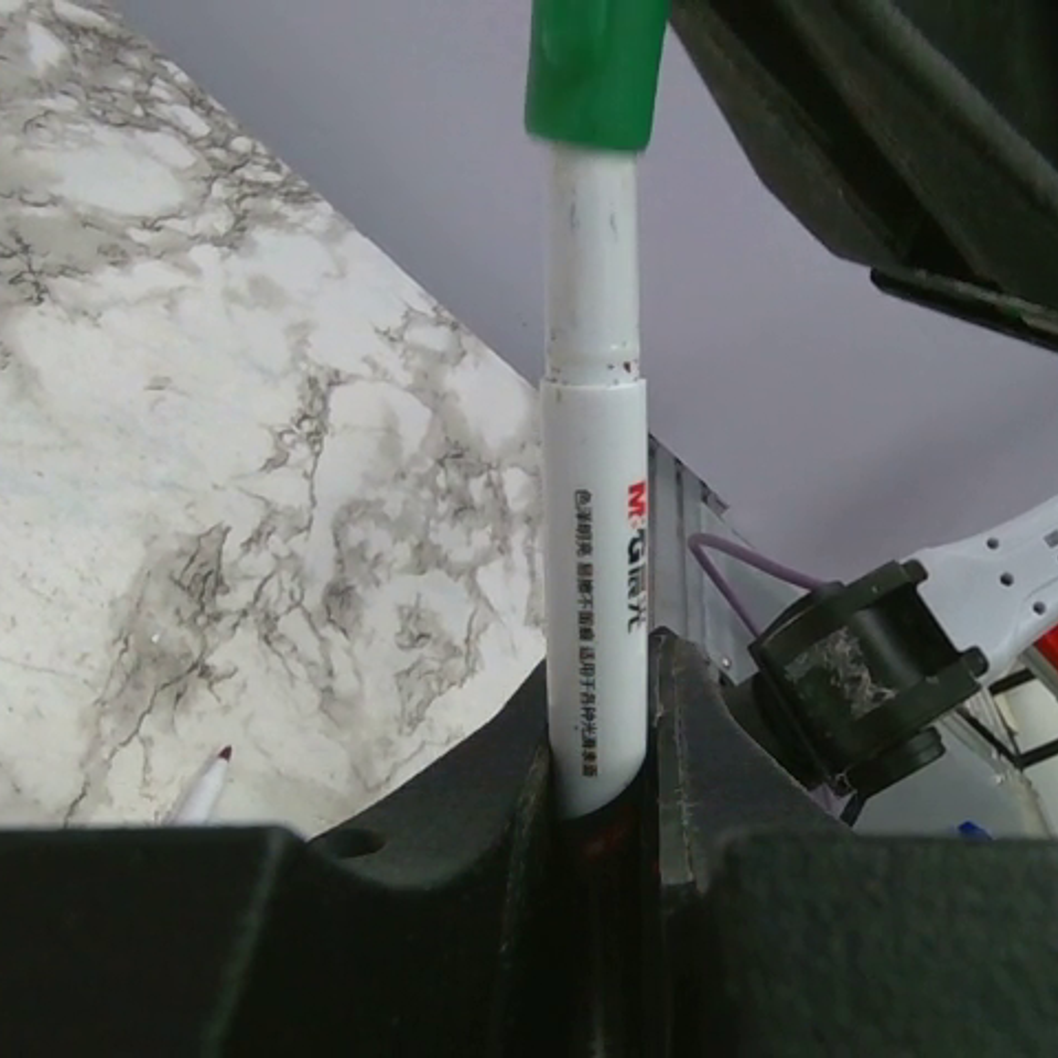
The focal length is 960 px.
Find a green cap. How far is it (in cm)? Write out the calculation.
Location: (594, 82)
Opposite edges: (530, 67), (656, 77)
Apparent size = sqrt((656 - 530)^2 + (77 - 67)^2) = 126 px
True size ≈ 1.0 cm
Depth = focal length * true size / apparent size = 960 * 1.0 / 126 = 7.6 cm
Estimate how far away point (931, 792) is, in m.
0.74
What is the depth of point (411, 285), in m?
0.59
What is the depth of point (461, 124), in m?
0.58
